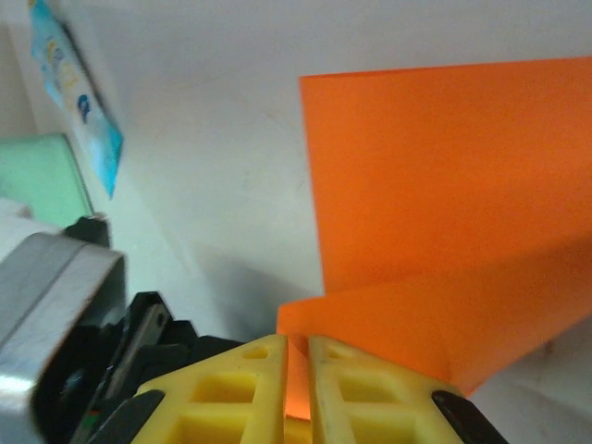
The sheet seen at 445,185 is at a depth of 9 cm.
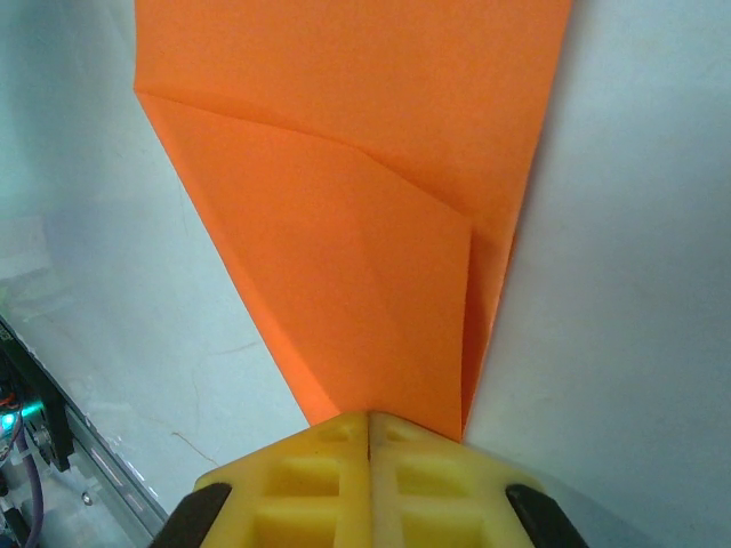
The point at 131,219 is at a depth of 14 cm.
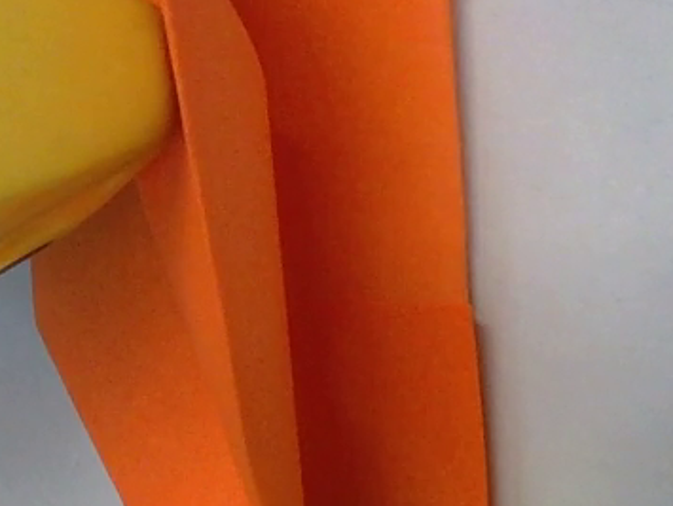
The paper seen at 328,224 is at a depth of 9 cm.
